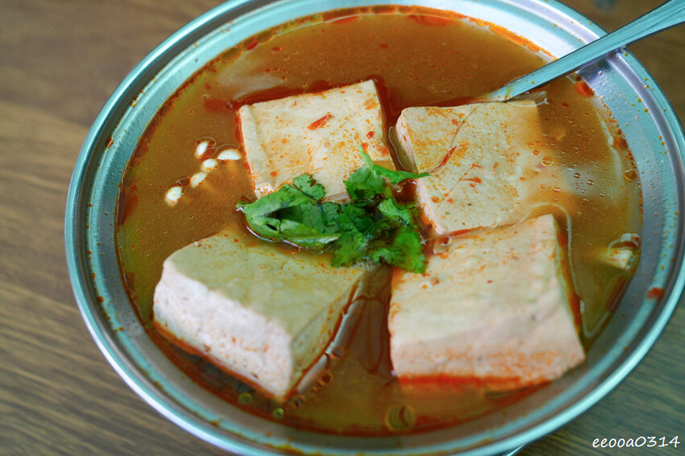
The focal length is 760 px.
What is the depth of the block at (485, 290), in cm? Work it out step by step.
Endpoints: (387, 315), (574, 315)
Actual span ≈ 6.3 cm
Apparent span = 574 - 387 = 187 px
Depth = focal length * actual span / apparent span = 760 * 6.3 / 187 = 25.6 cm
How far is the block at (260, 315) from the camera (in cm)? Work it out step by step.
Endpoints: (165, 260), (331, 341)
Actual span ≈ 6.4 cm
Apparent span = sqrt((331 - 165)^2 + (341 - 260)^2) = 185 px
Depth = focal length * actual span / apparent span = 760 * 6.4 / 185 = 26.3 cm
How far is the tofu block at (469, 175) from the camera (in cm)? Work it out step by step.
Endpoints: (402, 165), (557, 166)
Actual span ≈ 6.0 cm
Apparent span = sqrt((557 - 402)^2 + (166 - 165)^2) = 155 px
Depth = focal length * actual span / apparent span = 760 * 6.0 / 155 = 29.4 cm
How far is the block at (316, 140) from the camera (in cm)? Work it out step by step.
Endpoints: (245, 159), (384, 130)
Actual span ≈ 5.7 cm
Apparent span = sqrt((384 - 245)^2 + (159 - 130)^2) = 142 px
Depth = focal length * actual span / apparent span = 760 * 5.7 / 142 = 30.5 cm
